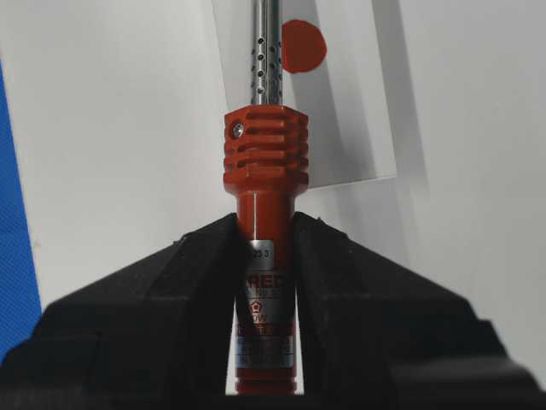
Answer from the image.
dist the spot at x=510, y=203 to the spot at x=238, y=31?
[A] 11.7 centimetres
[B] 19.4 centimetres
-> A
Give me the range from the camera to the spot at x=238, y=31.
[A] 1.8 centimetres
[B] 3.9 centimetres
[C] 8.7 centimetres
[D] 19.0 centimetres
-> D
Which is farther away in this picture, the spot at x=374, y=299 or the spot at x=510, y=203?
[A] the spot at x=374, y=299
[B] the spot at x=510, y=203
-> B
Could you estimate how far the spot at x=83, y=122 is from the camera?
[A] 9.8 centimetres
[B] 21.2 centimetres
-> B
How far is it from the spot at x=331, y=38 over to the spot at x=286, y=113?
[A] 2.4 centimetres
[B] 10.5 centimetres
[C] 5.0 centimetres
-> C
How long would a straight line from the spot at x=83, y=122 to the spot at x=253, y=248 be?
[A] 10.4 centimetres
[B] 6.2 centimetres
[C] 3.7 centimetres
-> A
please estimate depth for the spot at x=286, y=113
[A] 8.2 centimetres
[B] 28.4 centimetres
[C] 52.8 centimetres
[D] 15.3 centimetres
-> D
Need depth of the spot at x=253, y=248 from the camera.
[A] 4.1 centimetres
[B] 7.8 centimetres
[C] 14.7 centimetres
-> C
